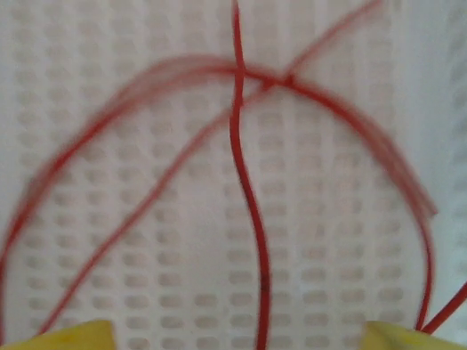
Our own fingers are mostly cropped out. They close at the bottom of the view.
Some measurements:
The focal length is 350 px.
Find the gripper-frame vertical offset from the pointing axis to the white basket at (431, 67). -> up: 6.2 centimeters
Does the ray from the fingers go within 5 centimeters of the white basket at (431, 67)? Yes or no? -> no
